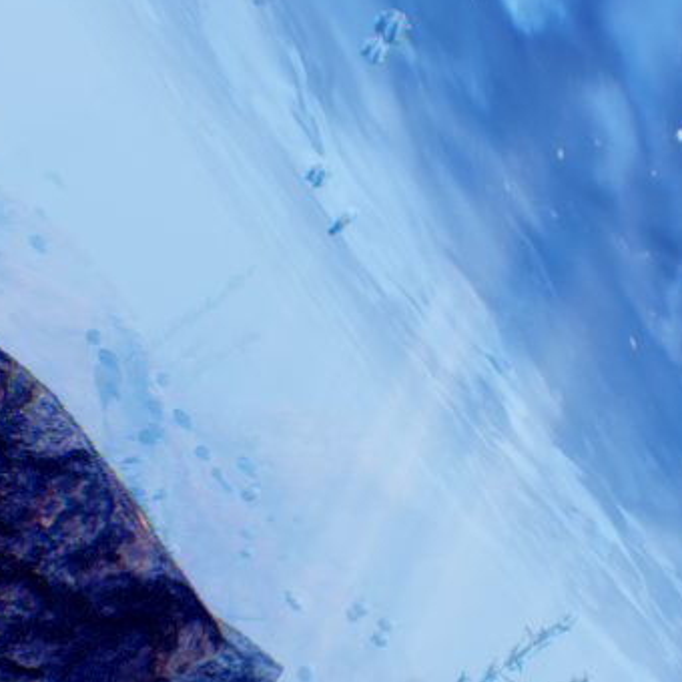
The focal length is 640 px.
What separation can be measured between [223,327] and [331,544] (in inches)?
1024

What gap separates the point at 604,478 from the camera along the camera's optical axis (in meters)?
18.4

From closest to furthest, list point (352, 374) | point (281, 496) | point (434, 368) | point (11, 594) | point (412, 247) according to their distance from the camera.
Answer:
point (11, 594) < point (412, 247) < point (434, 368) < point (281, 496) < point (352, 374)

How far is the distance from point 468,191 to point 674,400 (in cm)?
668

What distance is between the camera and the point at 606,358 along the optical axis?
45.5ft

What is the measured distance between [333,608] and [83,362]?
18289 millimetres

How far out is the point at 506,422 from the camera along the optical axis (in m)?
24.4

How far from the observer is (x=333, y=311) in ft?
147

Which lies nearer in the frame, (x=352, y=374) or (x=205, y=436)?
(x=205, y=436)

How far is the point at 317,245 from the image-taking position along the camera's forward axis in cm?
3516

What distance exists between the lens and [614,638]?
1267 inches

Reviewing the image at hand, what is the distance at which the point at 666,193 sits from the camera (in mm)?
9297

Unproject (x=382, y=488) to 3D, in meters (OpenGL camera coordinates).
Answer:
(2.70, -9.44, -39.95)

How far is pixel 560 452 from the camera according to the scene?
2071 cm

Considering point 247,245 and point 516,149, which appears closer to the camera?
point 516,149

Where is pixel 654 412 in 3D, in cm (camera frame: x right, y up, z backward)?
(697, -154, -1326)

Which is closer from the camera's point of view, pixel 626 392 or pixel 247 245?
pixel 626 392

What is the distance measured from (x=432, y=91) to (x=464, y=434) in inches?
853

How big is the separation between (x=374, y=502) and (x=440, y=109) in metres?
30.4

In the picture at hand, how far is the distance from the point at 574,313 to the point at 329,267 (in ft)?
75.4

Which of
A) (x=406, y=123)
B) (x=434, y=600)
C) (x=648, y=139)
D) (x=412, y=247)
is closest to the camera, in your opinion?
(x=648, y=139)

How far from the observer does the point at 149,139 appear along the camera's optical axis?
80997mm

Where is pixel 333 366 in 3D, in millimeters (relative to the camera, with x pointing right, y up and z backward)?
(-311, -3021, -69129)
